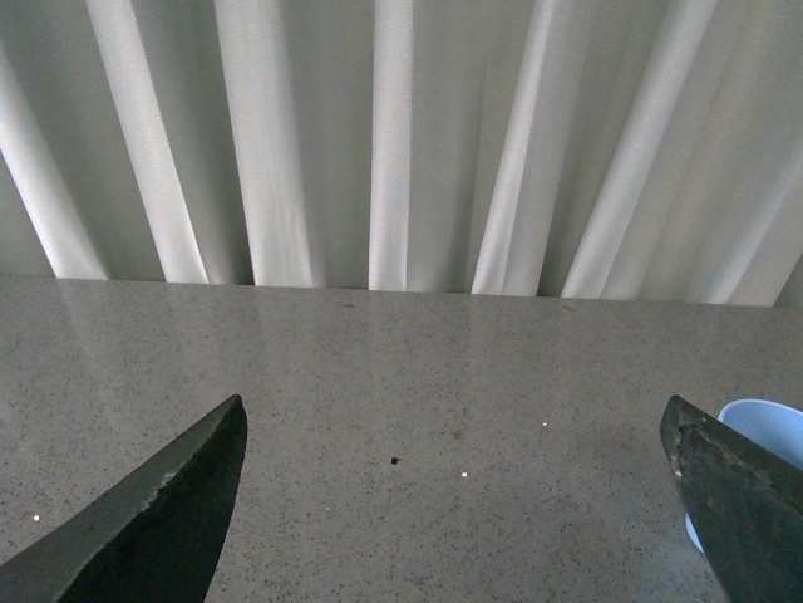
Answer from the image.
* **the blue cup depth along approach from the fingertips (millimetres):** 183
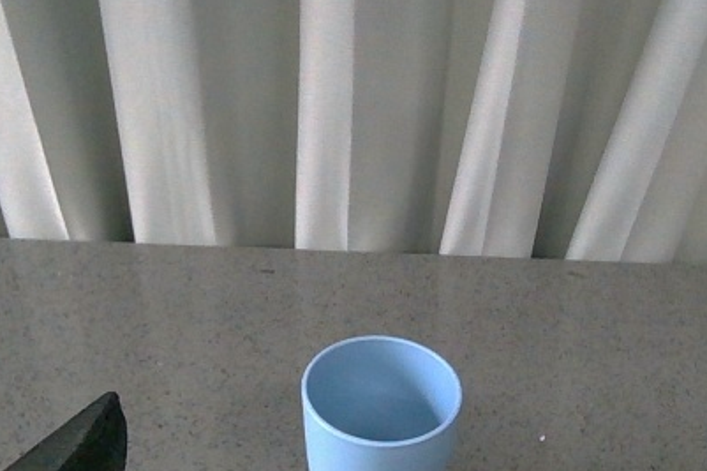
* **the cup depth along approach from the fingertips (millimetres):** 230
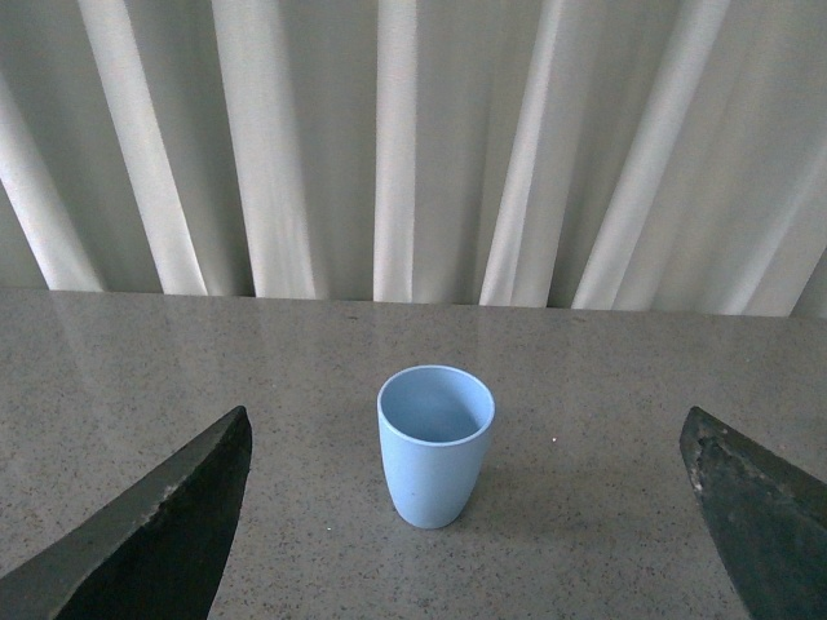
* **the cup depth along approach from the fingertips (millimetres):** 230
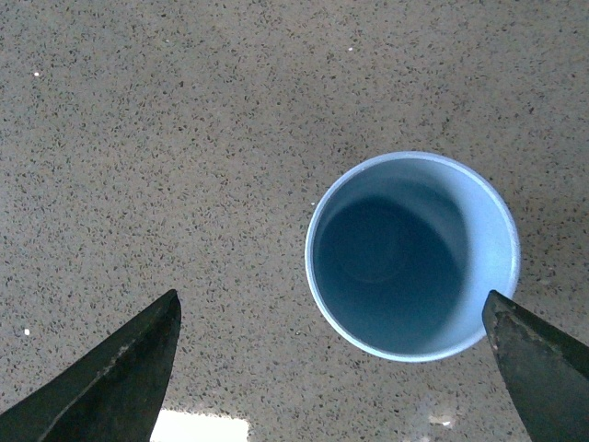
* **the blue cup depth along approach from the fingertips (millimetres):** 123
